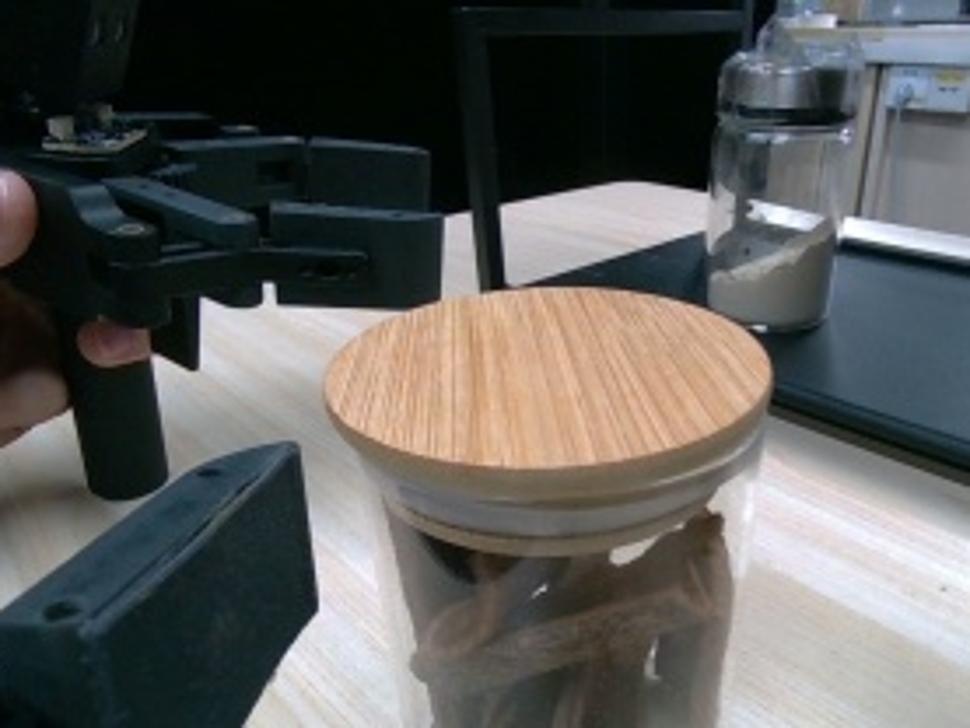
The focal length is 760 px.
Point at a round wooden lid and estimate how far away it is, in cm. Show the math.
Pixel: (534, 393)
Endpoints: (327, 395), (768, 395)
Span in the image = 768 - 327 = 441 px
True span: about 6.2 cm
Distance = focal length * true span / span in the image = 760 * 6.2 / 441 = 10.7 cm
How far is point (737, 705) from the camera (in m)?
0.17
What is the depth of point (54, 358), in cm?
22.3
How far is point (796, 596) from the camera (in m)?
0.20
